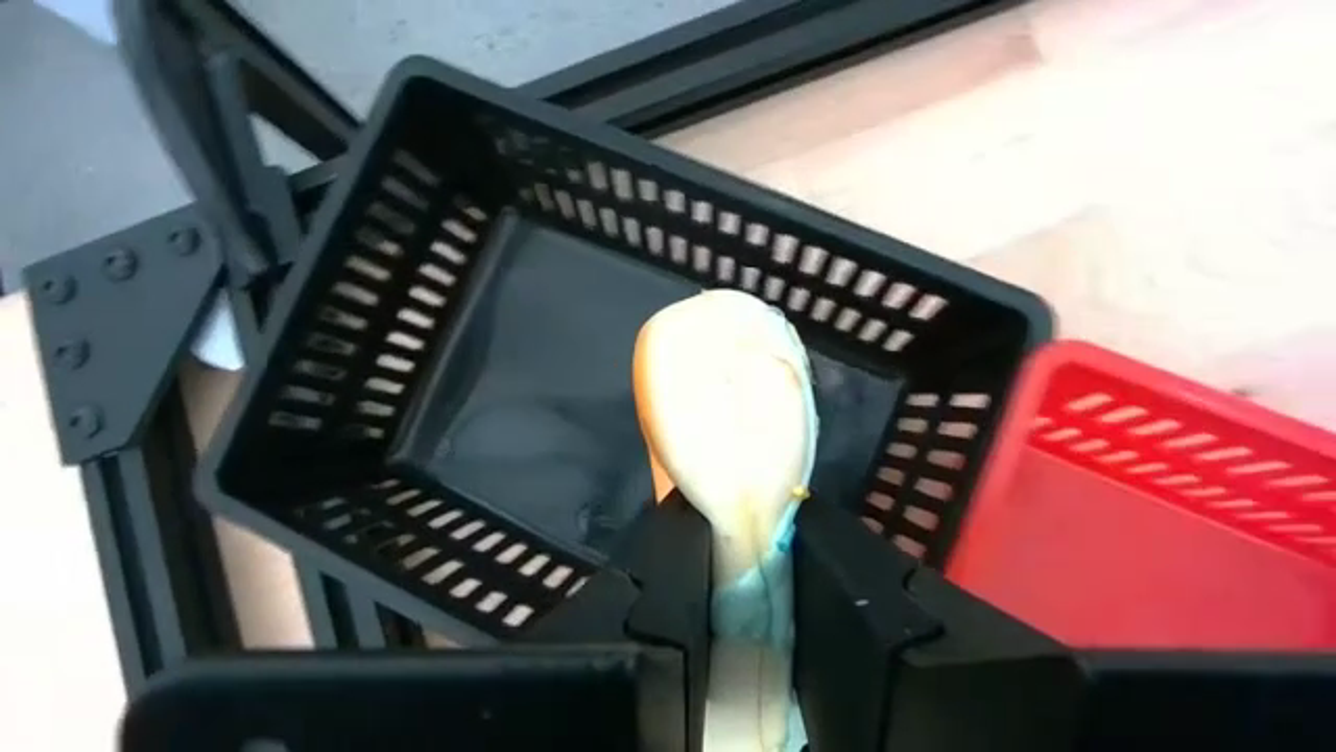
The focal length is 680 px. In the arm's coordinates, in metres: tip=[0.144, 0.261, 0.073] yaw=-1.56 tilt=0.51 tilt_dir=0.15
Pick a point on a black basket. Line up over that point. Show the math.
Black basket: at (428, 448)
Spot straight below the gripper: (736, 502)
Gap right in the picture ≈ -0.088 m
Gap up in the picture ≈ 0.014 m
Picture right, in the arm's axes = (cos(yaw), sin(yaw)) = (cos(-1.56), sin(-1.56)) = (0.011, -1.000)
Picture up, in the arm's axes = (-sin(yaw), cos(yaw)) = (1.000, 0.011)
Move = gap right × picture right + gap up × picture up = -0.088 × (0.011, -1.000) + 0.014 × (1.000, 0.011) = (0.013, 0.088) m
Target = tip + move = (0.144, 0.261) + (0.013, 0.088) = (0.157, 0.349) m
Length of the move = √(0.013² + 0.088²) = 0.089 m
Lined up to begin with (within 0.02 m)? 0.089 ≥ 0.02, so no
